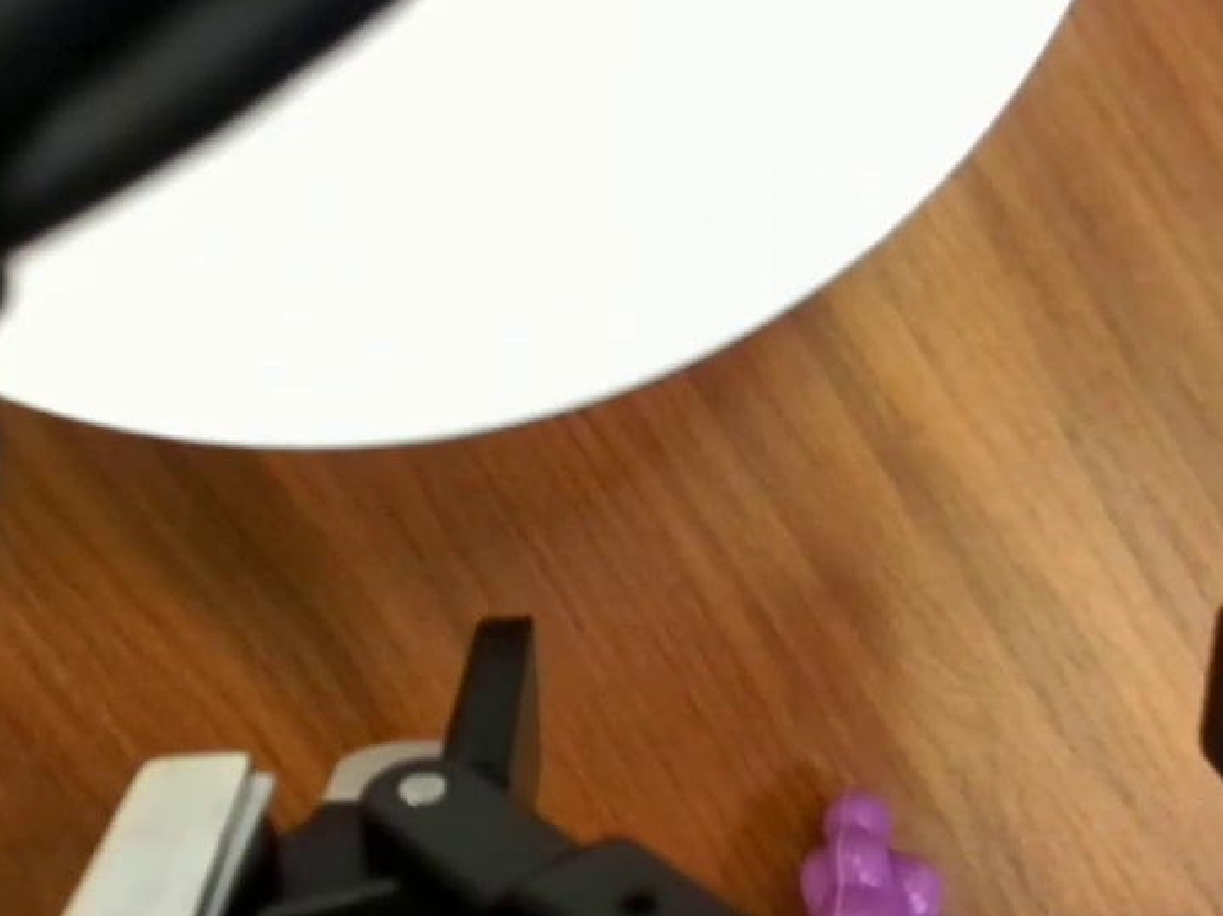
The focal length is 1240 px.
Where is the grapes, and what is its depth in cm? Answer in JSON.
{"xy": [861, 872], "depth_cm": 20.0}
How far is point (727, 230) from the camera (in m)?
0.153
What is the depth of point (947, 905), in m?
0.221
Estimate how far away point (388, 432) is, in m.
0.147
